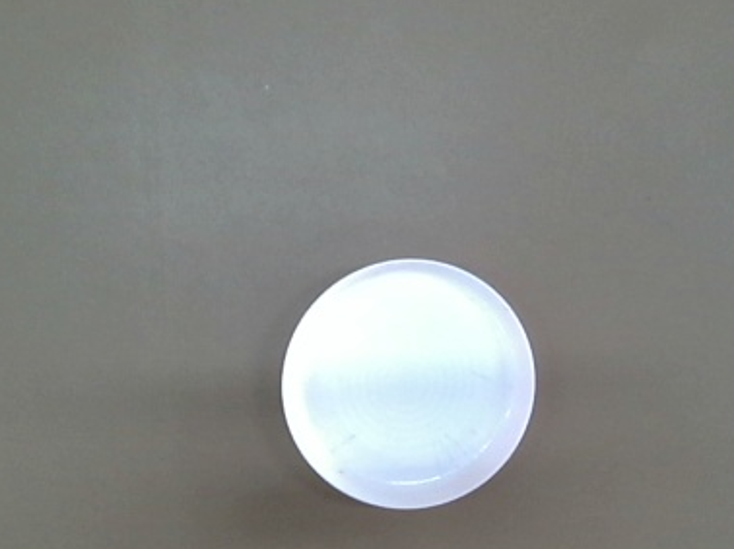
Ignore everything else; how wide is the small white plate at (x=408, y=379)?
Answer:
186 mm
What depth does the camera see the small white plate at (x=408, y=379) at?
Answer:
564 mm
